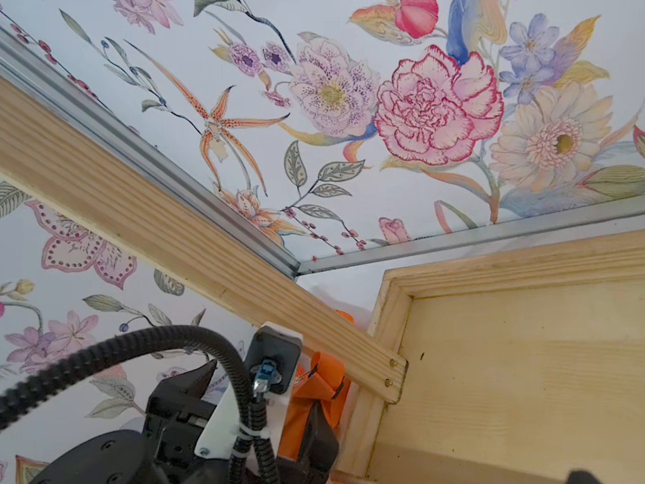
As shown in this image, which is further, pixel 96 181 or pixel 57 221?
pixel 57 221

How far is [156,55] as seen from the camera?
1.776 feet

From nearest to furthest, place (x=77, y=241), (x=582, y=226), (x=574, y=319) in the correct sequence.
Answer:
1. (x=574, y=319)
2. (x=582, y=226)
3. (x=77, y=241)

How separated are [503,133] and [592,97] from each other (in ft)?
0.293

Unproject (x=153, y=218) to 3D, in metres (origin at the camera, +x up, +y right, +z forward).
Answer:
(0.015, -0.117, 0.325)

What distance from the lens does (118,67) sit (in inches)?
22.98

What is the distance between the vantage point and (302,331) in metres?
0.388

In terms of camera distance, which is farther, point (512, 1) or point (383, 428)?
point (383, 428)

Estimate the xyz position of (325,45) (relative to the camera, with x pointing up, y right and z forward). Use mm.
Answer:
(185, 6, 438)

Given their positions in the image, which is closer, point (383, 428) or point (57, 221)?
point (383, 428)

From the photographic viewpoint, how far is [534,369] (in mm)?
357

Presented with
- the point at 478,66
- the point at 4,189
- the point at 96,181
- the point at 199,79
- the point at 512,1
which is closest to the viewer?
the point at 96,181

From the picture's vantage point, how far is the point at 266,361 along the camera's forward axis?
0.273 metres

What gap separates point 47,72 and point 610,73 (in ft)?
2.222

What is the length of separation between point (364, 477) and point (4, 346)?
0.471 meters

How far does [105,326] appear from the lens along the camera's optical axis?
655 millimetres

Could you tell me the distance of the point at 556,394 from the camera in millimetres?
332

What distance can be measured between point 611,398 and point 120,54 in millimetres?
632

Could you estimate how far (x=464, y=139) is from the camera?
45.2 centimetres

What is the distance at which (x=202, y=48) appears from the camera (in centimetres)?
50.4

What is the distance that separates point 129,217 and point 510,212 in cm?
41.2

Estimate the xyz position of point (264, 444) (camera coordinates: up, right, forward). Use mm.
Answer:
(-109, -32, 245)

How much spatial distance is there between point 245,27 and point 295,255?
1.394 ft
